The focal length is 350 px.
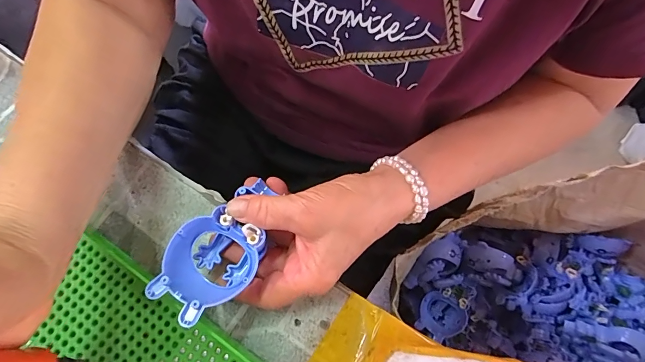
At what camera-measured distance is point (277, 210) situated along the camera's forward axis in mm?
226

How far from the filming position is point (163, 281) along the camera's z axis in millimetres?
220

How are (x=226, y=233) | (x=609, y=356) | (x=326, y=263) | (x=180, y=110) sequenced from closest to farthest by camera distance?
1. (x=326, y=263)
2. (x=226, y=233)
3. (x=180, y=110)
4. (x=609, y=356)

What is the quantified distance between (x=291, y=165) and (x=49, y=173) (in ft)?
0.788

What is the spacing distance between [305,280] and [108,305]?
14.9 cm

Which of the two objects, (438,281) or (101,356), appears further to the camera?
(438,281)

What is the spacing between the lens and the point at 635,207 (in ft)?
1.257

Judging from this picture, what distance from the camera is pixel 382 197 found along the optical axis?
23.1 centimetres

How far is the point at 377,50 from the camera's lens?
0.799 feet

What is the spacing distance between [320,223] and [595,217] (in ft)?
1.204

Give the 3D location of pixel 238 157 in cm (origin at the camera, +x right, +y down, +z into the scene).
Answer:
(-9.5, -2.7, 39.4)

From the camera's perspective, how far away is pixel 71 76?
0.231 metres

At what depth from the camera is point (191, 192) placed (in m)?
0.292

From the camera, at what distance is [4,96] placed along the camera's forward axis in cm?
31.6

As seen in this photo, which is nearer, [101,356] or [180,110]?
[101,356]

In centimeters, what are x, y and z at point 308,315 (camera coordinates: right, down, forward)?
(-1.1, 10.2, 26.3)

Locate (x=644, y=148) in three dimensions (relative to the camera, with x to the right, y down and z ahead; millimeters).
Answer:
(926, -95, 1001)

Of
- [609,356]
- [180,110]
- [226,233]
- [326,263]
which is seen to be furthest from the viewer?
[609,356]

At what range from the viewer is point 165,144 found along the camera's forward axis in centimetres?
37.1

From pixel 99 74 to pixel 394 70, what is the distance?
8.16 inches

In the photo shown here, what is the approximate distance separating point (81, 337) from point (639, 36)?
1.372 feet

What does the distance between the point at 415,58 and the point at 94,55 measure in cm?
22.4

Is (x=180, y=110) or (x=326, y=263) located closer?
(x=326, y=263)
